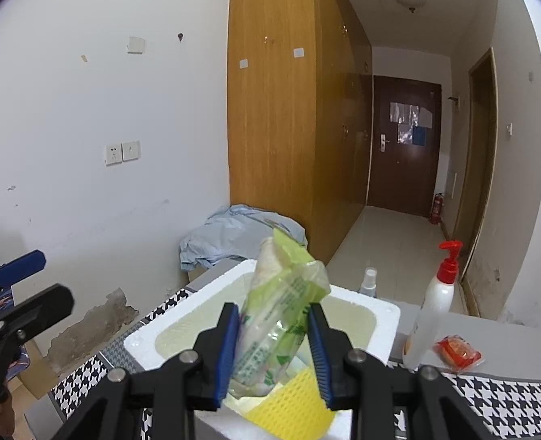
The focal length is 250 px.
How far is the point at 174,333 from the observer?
0.597ft

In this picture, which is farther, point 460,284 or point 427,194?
point 427,194

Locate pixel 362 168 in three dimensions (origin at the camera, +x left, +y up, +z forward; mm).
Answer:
(-1154, 674, 2935)

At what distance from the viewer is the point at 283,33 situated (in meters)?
1.14

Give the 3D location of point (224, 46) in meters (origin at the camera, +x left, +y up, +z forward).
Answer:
(0.294, 1.145, 1.308)

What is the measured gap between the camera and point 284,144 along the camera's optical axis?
54.32 inches

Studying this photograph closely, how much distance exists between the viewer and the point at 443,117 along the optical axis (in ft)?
8.84

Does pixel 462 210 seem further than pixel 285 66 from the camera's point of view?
Yes

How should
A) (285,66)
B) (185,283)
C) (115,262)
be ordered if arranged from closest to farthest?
(115,262) < (285,66) < (185,283)

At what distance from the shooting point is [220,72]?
1345 millimetres

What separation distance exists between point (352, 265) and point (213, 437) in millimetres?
2069

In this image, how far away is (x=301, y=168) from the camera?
137.6 cm

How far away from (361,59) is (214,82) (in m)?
1.93

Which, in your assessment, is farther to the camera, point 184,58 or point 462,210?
point 462,210

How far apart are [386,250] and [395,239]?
13.71 inches

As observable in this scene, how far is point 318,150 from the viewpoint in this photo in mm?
1364

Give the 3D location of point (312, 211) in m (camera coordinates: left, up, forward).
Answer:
(-0.247, 0.050, 1.448)

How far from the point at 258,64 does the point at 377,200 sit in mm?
2961

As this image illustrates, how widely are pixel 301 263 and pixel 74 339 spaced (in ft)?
4.03

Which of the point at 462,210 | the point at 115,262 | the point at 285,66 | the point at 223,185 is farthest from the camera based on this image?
the point at 462,210

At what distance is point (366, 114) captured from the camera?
2.83 meters

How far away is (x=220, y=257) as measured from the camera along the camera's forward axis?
1174 mm

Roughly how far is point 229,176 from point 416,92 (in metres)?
3.09
